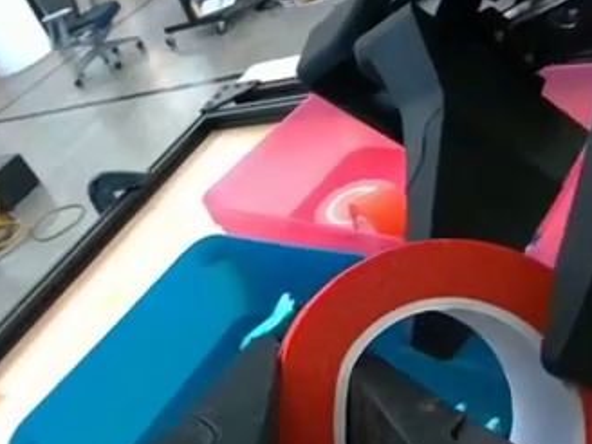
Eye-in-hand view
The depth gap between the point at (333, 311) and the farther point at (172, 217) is 49.8 cm.
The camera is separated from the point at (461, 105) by 14.3 cm.
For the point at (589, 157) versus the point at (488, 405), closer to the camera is the point at (589, 157).
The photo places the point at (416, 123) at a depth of 14.5 cm.
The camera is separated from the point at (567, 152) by 15.7 cm.
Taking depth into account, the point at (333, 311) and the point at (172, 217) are 51.6 cm apart.
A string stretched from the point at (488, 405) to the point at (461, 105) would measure 20.6 cm.
